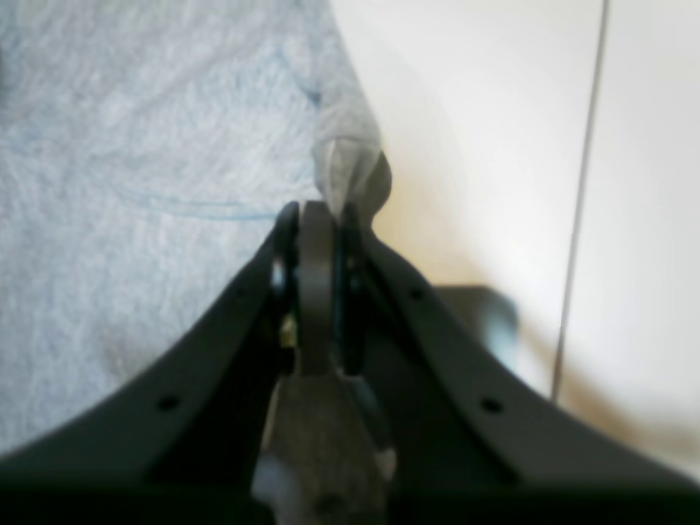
### Of the point at (420, 413) and the T-shirt at (347, 163), which has the smaller depth? Tell me briefly.
The point at (420, 413), by the look of it.

### How far back from the lens is the point at (28, 380)? Tell me briefly.
16.1 centimetres or so.

### how far away is the point at (644, 429) from the camera in this shot
Tell me briefly.
Approximately 11.3 centimetres.

### What's the depth to the point at (682, 51)? Tell me briefly.
The depth is 11.2 centimetres.

